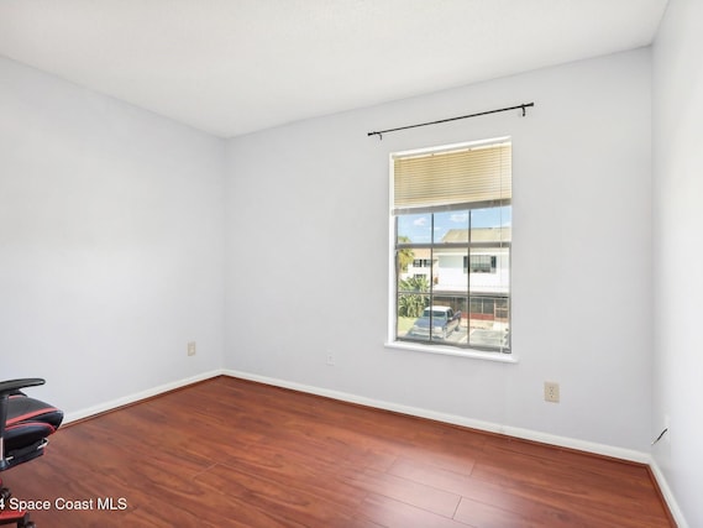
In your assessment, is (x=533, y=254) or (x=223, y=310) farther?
(x=223, y=310)

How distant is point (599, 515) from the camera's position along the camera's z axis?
179cm

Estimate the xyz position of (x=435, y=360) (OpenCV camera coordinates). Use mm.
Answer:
(671, 769, 2901)

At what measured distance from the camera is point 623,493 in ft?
6.39

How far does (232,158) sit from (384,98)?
1919 mm

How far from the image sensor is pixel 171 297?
3.59 m

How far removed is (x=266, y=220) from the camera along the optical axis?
12.5 ft

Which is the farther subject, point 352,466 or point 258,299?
point 258,299

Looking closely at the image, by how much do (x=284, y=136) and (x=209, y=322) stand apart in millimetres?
2126

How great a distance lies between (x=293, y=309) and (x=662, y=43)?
3294 mm

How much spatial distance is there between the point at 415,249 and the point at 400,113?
115cm

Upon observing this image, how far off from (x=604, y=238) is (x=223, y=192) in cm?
362

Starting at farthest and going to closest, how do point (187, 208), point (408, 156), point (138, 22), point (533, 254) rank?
point (187, 208)
point (408, 156)
point (533, 254)
point (138, 22)

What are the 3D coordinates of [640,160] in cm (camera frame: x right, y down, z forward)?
(181, -65, 226)

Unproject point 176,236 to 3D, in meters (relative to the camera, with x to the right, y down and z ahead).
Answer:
(-1.74, -0.27, 3.63)

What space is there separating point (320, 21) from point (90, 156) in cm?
219

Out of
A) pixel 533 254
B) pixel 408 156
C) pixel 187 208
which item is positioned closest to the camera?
pixel 533 254

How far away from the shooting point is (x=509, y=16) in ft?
6.66

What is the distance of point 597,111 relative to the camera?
2.37 meters

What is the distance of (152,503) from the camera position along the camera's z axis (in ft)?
6.16

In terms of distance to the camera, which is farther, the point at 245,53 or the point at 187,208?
the point at 187,208

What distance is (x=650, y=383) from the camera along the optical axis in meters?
2.23

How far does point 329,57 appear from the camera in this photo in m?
2.45
